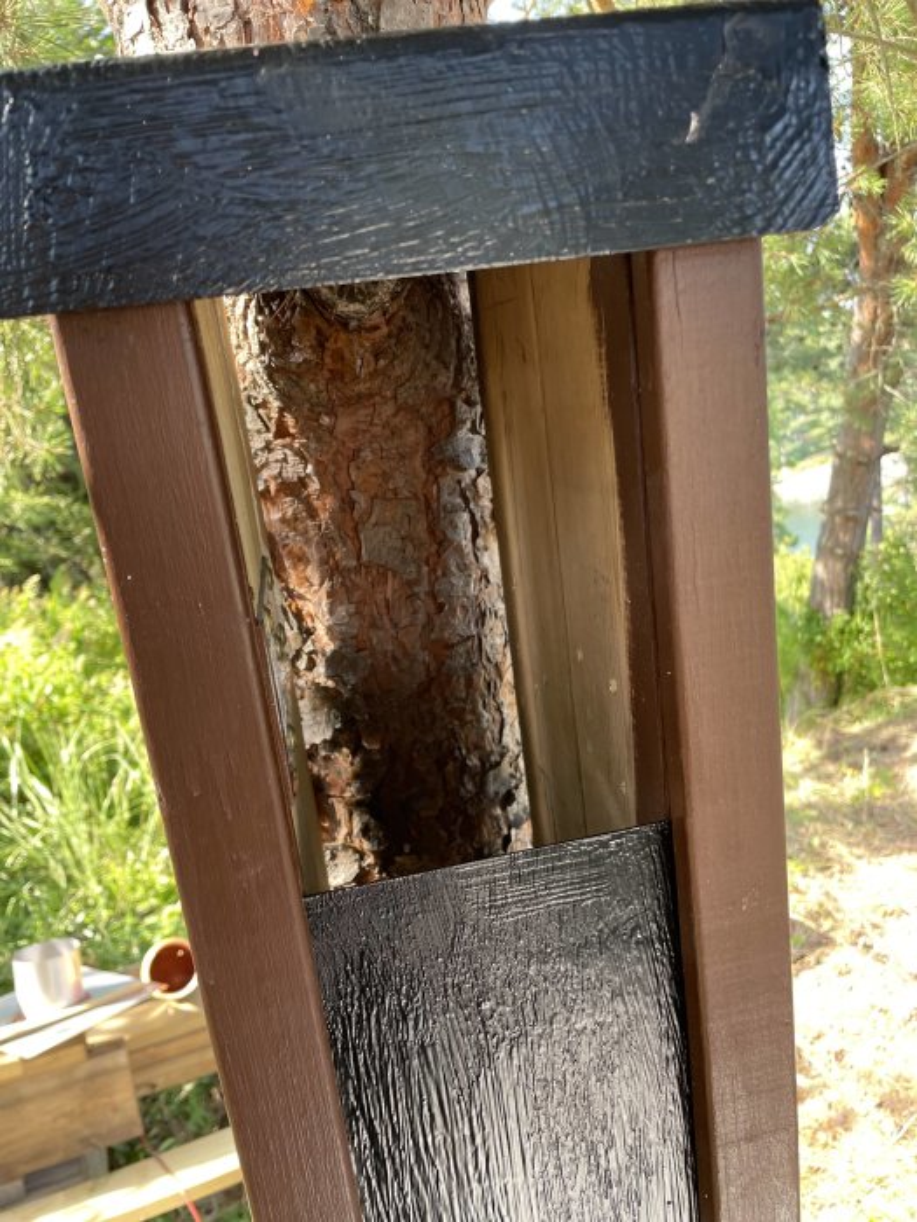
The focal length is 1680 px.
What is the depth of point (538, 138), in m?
0.809
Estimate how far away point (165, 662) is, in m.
0.845
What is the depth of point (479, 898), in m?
0.946
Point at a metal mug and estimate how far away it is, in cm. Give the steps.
Position in the image: (48, 976)
Edge pixels: (25, 1016), (70, 938)
Apparent size = √((70 − 25)² + (1016 − 938)²) = 90 px
Actual size ≈ 11.1 cm
Distance = focal length × actual size / apparent size = 1680 × 11.1 / 90 = 207.2 cm
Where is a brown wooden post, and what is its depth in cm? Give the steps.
Position in the image: (671, 625)
Edge pixels: (594, 262), (755, 1219)
Apparent size = √((755 − 594)² + (1219 − 262)²) = 970 px
Actual size ≈ 54.4 cm
Distance = focal length × actual size / apparent size = 1680 × 54.4 / 970 = 94.2 cm
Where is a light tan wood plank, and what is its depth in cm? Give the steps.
Position in the image: (558, 543)
Edge pixels: (531, 266), (589, 831)
Apparent size = √((589 − 531)² + (831 − 266)²) = 568 px
Actual size ≈ 37.8 cm
Distance = focal length × actual size / apparent size = 1680 × 37.8 / 568 = 111.8 cm
